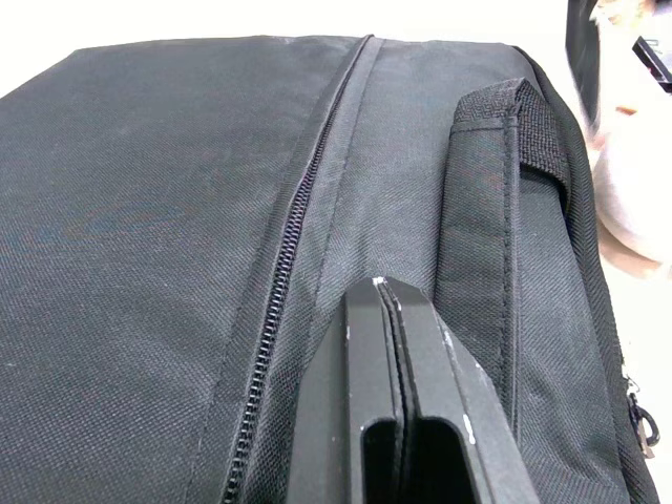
Prompt: Depth difference? the spot at pixel (649,251) vs. the spot at pixel (50,293). Measure in mm. Roughly is fine.
Response: Around 38 millimetres.

Prompt: farther from camera: the spot at pixel (88,161) than the spot at pixel (212,192)? True or false?
Response: True.

Prompt: Compared to the spot at pixel (468,391), how much farther from the lens is the spot at pixel (414,77), in mm? Roughly is fine.
Response: Around 119 millimetres.

Prompt: Find the depth of the strap handle @ (516,125). Measure in mm. Roughly is fine.
Response: Around 127 millimetres.

Prompt: Is the gap between the camera and the spot at pixel (312,97) smaller than 85 millimetres? True or false?
Response: False.

Prompt: Estimate the distance that separates the strap handle @ (516,125) and the spot at pixel (88,161). Measure in mm. Roughly is fine.
Response: Around 154 millimetres.

